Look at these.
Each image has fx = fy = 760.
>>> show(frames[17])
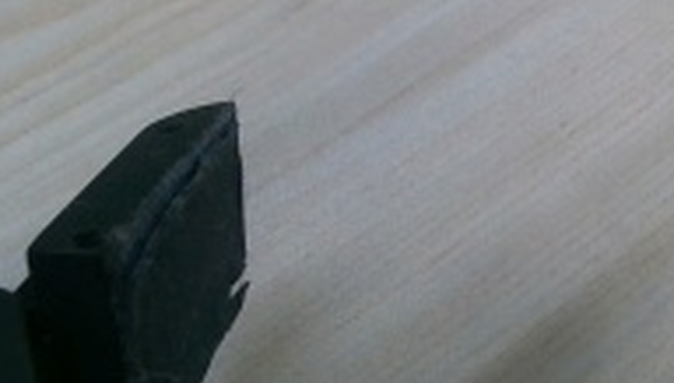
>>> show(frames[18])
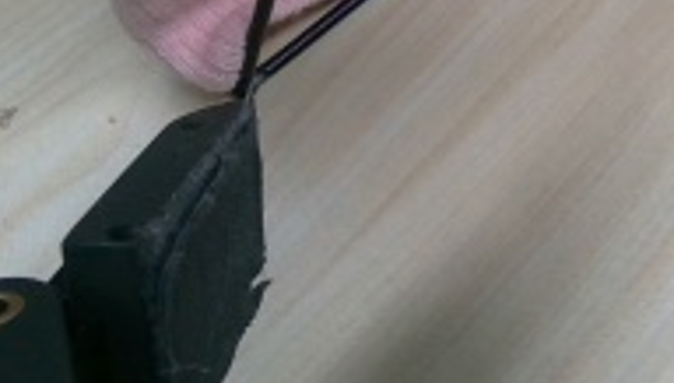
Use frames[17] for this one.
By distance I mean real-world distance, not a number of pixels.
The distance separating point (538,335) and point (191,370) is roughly 6 cm.
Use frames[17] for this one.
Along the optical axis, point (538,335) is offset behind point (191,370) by 4 cm.
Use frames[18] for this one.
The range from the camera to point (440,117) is 17 cm.
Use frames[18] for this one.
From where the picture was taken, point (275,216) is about 16 cm away.
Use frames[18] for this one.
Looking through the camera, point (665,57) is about 17 cm away.
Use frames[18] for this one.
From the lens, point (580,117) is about 16 cm away.
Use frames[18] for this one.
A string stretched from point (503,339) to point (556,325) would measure 1 cm.
